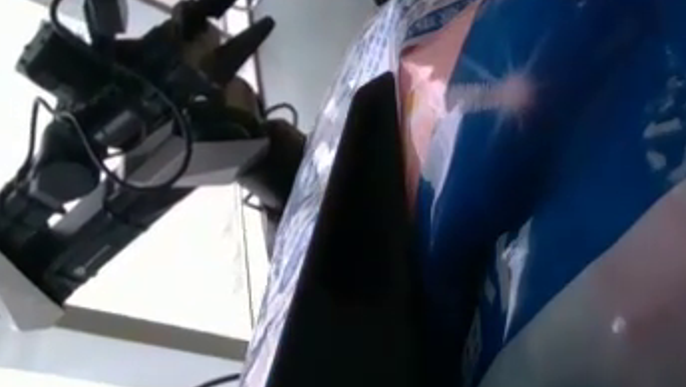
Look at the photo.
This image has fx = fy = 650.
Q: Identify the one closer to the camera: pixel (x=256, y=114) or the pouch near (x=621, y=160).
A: the pouch near (x=621, y=160)
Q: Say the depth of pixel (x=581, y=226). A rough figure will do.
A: 7 centimeters
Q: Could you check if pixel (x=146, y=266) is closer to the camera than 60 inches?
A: no
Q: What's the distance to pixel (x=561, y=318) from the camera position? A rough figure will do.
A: 7 centimeters
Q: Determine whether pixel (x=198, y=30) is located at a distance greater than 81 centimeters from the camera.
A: no
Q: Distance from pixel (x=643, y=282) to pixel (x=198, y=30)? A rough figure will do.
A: 57 centimeters
